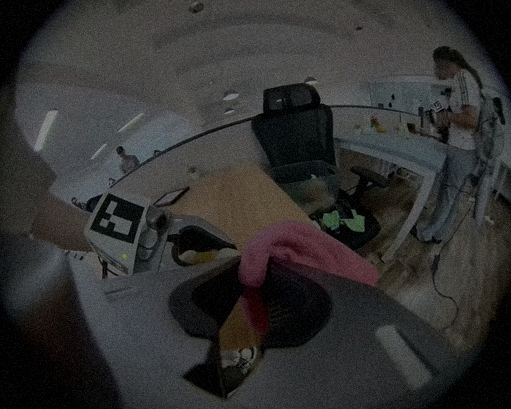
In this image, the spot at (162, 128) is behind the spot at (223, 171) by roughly 284cm.
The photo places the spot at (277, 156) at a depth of 73cm.
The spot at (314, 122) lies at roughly 64cm from the camera.
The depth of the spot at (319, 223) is 53cm.
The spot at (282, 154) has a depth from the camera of 72cm.
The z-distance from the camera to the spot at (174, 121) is 359cm.
